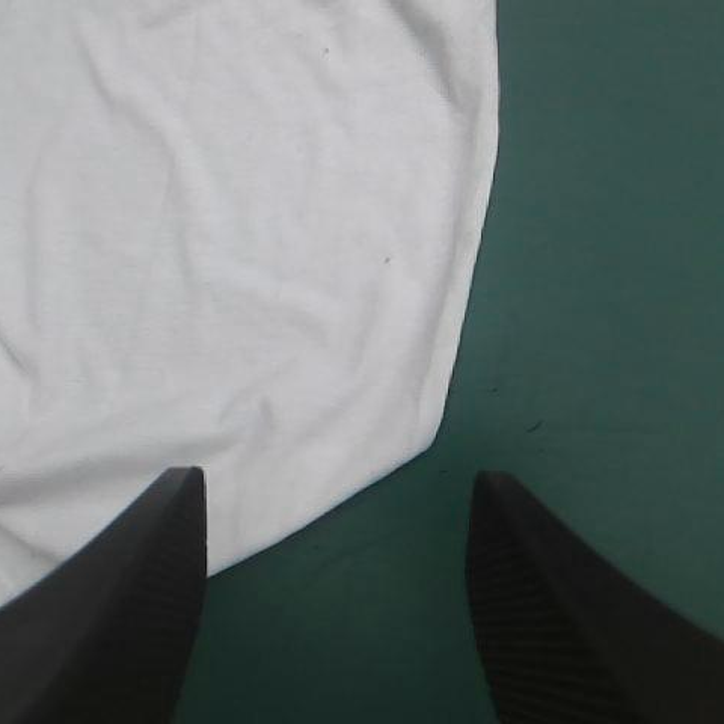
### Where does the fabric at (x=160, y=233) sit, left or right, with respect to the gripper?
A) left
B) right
A)

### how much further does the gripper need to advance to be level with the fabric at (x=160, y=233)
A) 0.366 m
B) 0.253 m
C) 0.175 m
B)

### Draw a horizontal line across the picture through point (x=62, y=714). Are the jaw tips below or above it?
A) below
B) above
B)

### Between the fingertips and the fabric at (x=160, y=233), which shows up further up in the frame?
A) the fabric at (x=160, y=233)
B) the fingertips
A)

